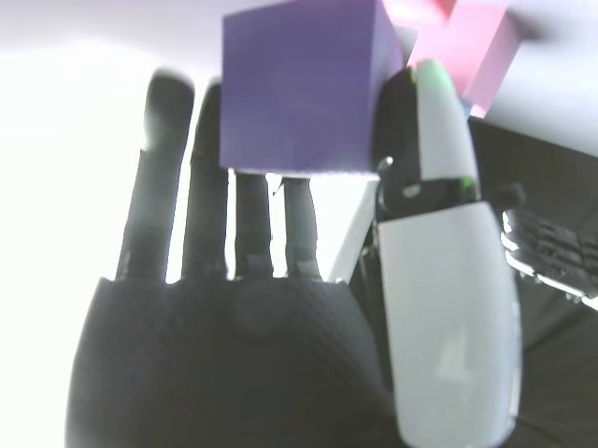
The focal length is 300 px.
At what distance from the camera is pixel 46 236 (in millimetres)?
277

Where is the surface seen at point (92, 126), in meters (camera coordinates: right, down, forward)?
(-0.191, -0.105, 0.264)

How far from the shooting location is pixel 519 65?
0.32 meters

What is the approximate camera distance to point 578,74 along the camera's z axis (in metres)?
0.27

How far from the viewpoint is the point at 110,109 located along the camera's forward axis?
0.879 ft

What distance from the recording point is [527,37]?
0.814ft

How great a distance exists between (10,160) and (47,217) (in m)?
0.06

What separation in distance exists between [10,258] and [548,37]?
0.52 meters

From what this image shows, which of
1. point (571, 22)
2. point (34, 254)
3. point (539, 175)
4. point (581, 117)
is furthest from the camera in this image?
point (539, 175)

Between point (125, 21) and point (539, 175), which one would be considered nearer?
point (125, 21)

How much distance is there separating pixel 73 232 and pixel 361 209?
0.50m

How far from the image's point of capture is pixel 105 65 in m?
0.25

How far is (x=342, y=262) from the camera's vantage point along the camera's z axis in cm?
68.9

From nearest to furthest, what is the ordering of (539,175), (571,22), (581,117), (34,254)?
(571,22) → (34,254) → (581,117) → (539,175)

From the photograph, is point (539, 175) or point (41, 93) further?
point (539, 175)

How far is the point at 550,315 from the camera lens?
0.71m

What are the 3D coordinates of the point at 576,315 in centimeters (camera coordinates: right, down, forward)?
(67.0, 18.4, 68.4)

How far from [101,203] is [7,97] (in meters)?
0.11

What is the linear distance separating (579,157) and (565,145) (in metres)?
0.05

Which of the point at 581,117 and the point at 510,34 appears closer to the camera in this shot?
the point at 510,34

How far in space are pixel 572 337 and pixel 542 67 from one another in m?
0.72

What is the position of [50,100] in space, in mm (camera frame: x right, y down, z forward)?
(-209, -118, 236)

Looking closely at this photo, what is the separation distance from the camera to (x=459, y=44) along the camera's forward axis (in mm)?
243
